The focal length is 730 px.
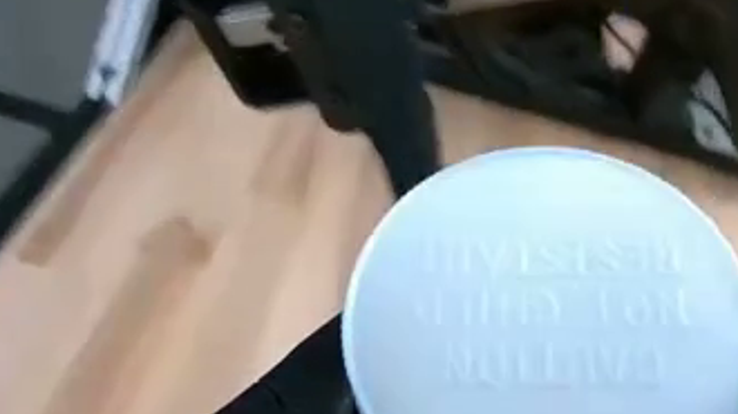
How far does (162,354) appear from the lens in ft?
1.21

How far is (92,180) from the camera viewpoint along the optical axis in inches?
17.08

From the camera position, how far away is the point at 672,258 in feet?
0.23

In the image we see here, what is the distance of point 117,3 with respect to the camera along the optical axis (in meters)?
0.48

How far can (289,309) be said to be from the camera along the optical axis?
1.299 feet

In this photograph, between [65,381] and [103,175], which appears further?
[103,175]

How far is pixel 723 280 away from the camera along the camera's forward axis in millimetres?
69

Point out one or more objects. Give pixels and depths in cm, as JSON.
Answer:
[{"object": "white cap", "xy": [553, 343], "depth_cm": 6.8}]

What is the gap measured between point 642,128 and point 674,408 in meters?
0.51

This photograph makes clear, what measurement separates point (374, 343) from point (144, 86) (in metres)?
0.46

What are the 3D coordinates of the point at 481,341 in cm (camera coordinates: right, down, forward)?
(1.1, 1.3, 7.0)

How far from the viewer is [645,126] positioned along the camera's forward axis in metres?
0.53

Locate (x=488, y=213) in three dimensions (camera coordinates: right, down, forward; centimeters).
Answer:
(1.3, 0.1, 7.6)

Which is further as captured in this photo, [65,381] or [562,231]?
[65,381]

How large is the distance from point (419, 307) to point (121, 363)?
320 mm

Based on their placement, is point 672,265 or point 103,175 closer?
point 672,265

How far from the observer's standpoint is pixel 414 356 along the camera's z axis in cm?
7.0

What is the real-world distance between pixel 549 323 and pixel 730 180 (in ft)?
1.75
